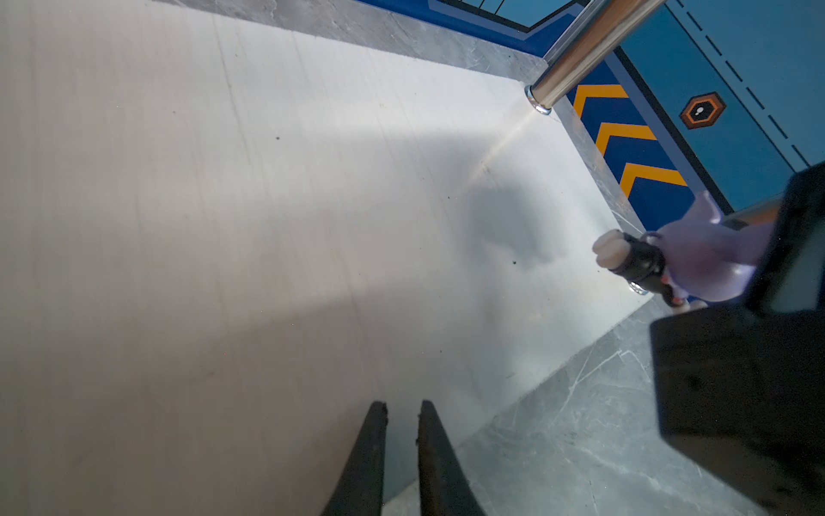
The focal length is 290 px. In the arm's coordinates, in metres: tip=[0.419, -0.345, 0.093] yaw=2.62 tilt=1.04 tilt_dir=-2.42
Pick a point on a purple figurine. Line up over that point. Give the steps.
Purple figurine: pixel (703, 262)
Where the gripper would land: (391, 416)
Offset right in the picture ≈ 0.101 m
Offset up in the picture ≈ 0.049 m
Picture right, in the arm's axes = (cos(yaw), sin(yaw)) = (cos(2.62), sin(2.62)) = (-0.867, 0.498)
Picture up, in the arm's axes = (-sin(yaw), cos(yaw)) = (-0.498, -0.867)
Move = offset right × picture right + offset up × picture up = 0.101 × (-0.867, 0.498) + 0.049 × (-0.498, -0.867) = (-0.112, 0.008) m
New position = tip + move = (0.419, -0.345) + (-0.112, 0.008) = (0.307, -0.337) m
Distance to move = √((-0.112)² + 0.008²) = 0.112 m
Lined up before moving (within 0.02 m)? 0.112 ≥ 0.02, so no
